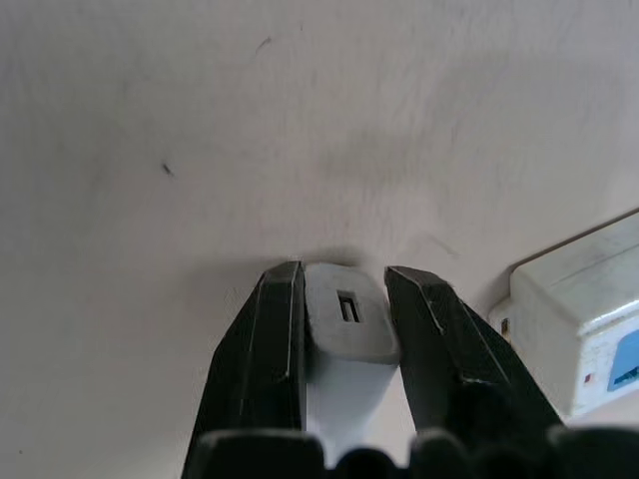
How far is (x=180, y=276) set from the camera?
0.10 m

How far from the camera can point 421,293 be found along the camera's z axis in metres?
0.08

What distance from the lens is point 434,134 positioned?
0.10m

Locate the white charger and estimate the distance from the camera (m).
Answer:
(344, 330), 0.089 m

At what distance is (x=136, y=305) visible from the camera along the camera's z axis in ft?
0.35

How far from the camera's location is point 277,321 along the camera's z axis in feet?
0.24

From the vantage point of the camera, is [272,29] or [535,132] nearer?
[272,29]

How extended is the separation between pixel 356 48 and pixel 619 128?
3.54 inches

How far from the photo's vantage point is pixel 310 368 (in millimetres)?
86

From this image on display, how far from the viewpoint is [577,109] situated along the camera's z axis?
11.0cm

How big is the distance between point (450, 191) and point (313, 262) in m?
0.04

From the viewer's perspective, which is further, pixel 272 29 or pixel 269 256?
pixel 269 256

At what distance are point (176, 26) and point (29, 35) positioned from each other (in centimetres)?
2.5

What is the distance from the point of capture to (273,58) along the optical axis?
0.08m

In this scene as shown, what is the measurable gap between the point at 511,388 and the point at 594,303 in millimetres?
79

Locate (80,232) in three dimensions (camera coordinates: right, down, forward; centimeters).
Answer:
(-5.4, -0.2, 9.1)

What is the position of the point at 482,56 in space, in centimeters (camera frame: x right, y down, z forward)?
(4.1, -4.4, 9.5)
